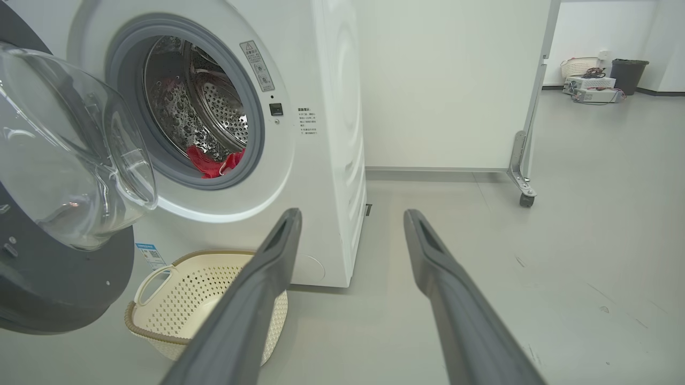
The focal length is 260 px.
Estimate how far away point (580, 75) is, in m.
2.293
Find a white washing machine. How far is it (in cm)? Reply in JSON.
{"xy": [326, 134], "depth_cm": 45.4}
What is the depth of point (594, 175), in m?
1.105
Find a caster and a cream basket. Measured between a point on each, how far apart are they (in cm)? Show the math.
Caster: pixel (527, 200), depth ~ 92.6 cm
Cream basket: pixel (177, 326), depth ~ 60.2 cm
Offset across the image ~ 109.3 cm
Depth offset = 92.6 - 60.2 = 32.4 cm
Total distance = sqrt(offset across the image**2 + depth offset**2) = sqrt(109.3**2 + 32.4**2) = 114.0 cm
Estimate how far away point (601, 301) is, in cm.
59.5
